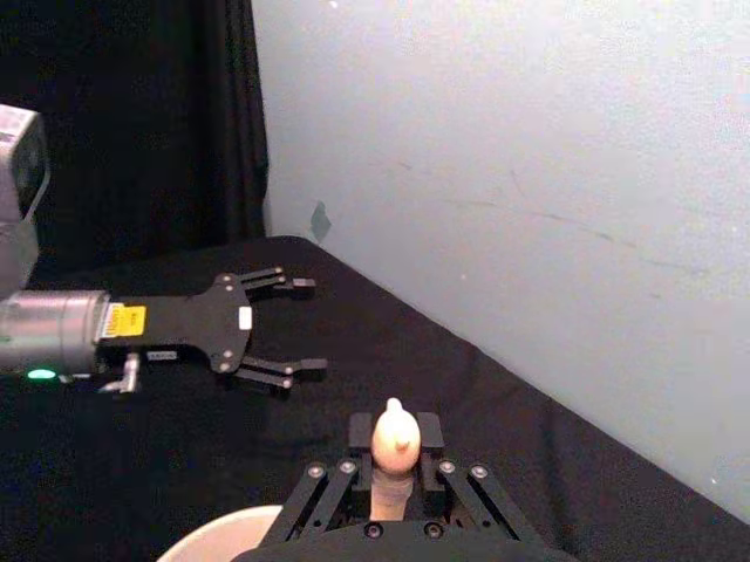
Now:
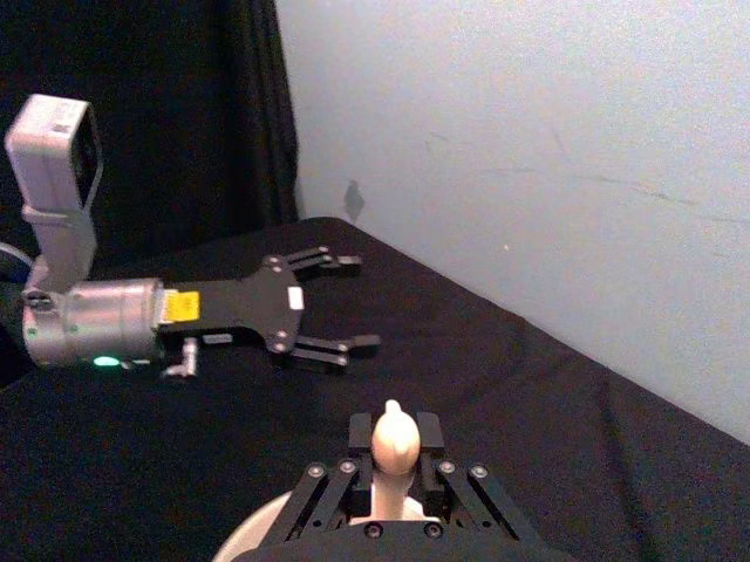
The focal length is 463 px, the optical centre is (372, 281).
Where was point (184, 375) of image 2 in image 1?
[122, 391]
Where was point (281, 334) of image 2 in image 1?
[227, 354]
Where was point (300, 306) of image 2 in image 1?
[249, 326]
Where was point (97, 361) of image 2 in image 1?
[31, 373]
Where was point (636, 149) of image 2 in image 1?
[584, 191]
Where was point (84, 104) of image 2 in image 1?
[33, 114]
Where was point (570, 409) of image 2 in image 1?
[513, 438]
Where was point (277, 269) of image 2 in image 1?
[229, 288]
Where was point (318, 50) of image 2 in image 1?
[292, 71]
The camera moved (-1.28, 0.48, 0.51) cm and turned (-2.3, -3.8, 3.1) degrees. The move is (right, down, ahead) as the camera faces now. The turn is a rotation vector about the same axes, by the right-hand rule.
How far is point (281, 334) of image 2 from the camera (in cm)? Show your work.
Same point in image 1: (227, 354)
Lens distortion: small
Without the rotation = (227, 354) rotated by (2.3, 3.8, -3.1) degrees = (264, 341)
Shift in x = 264 − 281 = -17 px
Pixels from centre = 264 − 372 = -108 px
Depth = (focal length × move right − pixels from centre × move ahead) ÷ shift = (463 × (-1.28) − (-108) × 0.51) ÷ (-17) = (-592.64 − (-55.08)) ÷ (-17) = -537.56 ÷ (-17) = 31.6 cm
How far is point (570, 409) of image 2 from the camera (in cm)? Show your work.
Same point in image 1: (513, 438)
Lens distortion: small
Without the rotation = (513, 438) rotated by (2.3, 3.8, -3.1) degrees = (553, 412)
Shift in x = 553 − 570 = -17 px
Pixels from centre = 553 − 372 = 181 px
Depth = (focal length × move right − pixels from centre × move ahead) ÷ shift = (463 × (-1.28) − 181 × 0.51) ÷ (-17) = (-592.64 − 92.31) ÷ (-17) = -684.95 ÷ (-17) = 40.3 cm
